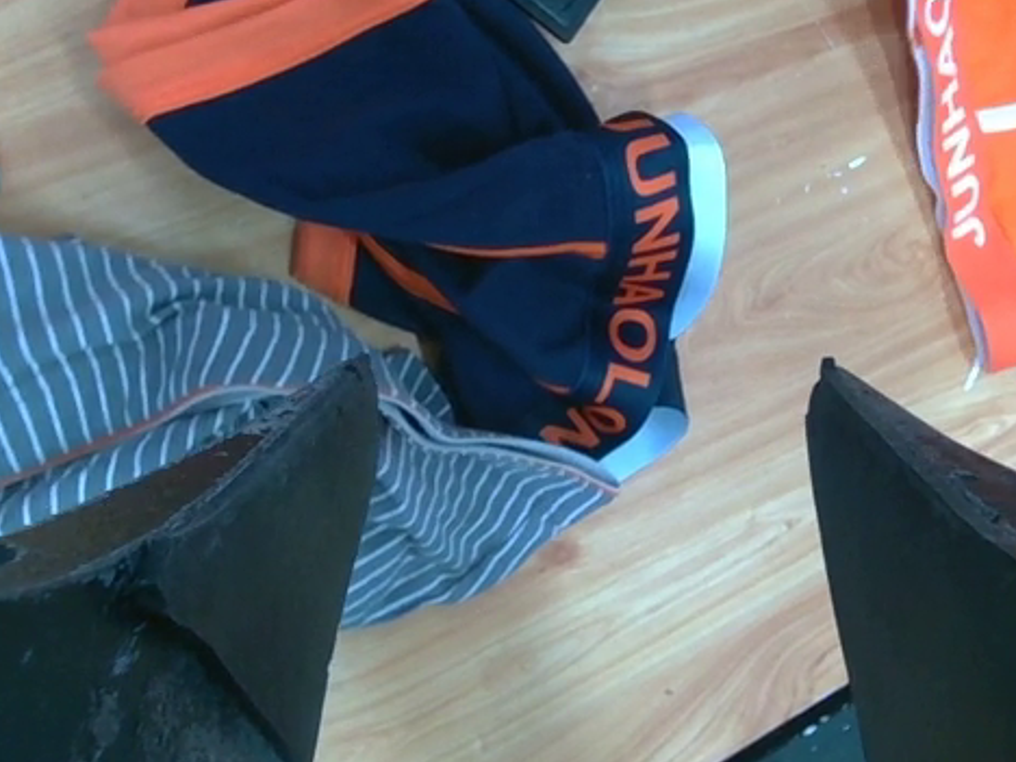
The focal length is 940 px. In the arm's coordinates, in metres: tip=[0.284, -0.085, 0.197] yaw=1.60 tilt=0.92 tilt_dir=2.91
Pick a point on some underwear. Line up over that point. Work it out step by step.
Underwear: at (337, 72)
Spot straight below the gripper: (418, 315)
Error right in the image ≈ -0.028 m
Error up in the image ≈ 0.076 m
Image right, in the arm's axes = (cos(yaw), sin(yaw)) = (cos(1.60), sin(1.60)) = (-0.029, 1.000)
Image up, in the arm's axes = (-sin(yaw), cos(yaw)) = (-1.000, -0.029)
Move = error right · image right + error up · image up = -0.028 · (-0.029, 1.000) + 0.076 · (-1.000, -0.029) = (-0.075, -0.030) m
Target = tip + move = (0.284, -0.085) + (-0.075, -0.030) = (0.209, -0.115) m
Length of the move = √((-0.075)² + (-0.030)²) = 0.081 m
Lined up before moving (within 0.02 m)? 0.081 ≥ 0.02, so no
